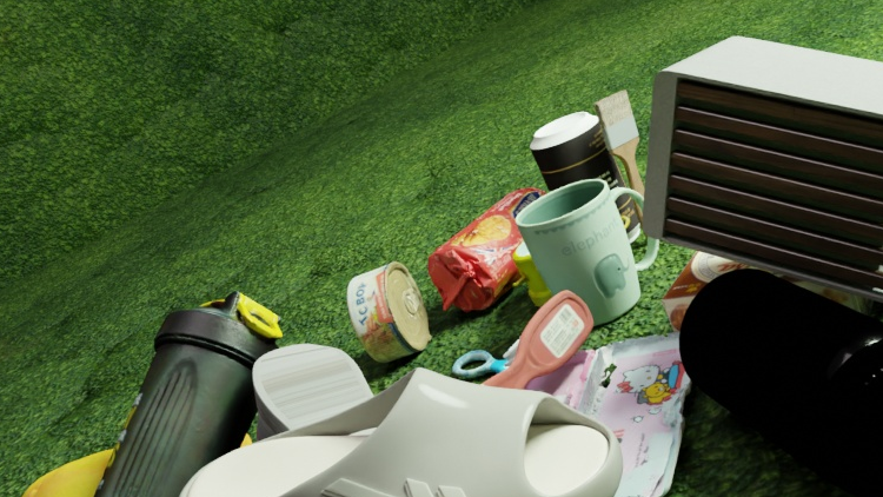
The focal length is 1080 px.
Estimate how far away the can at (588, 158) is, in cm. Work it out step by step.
Opposite edges: (579, 111), (632, 240)
True size ~ 13.4 cm
Apparent size = sqrt((632 - 579)**2 + (240 - 111)**2) = 139 px
Distance from the camera = focal length * true size / apparent size = 1080 * 13.4 / 139 = 104.1 cm
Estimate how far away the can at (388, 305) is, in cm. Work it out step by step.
Opposite edges: (372, 269), (403, 358)
True size ~ 8.6 cm
Apparent size = sqrt((403 - 372)**2 + (358 - 269)**2) = 94 px
Distance from the camera = focal length * true size / apparent size = 1080 * 8.6 / 94 = 98.8 cm
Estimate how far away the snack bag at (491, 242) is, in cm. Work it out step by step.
Opposite edges: (430, 277), (542, 191)
True size ~ 13.9 cm
Apparent size = sqrt((542 - 430)**2 + (277 - 191)**2) = 141 px
Distance from the camera = focal length * true size / apparent size = 1080 * 13.9 / 141 = 106.5 cm
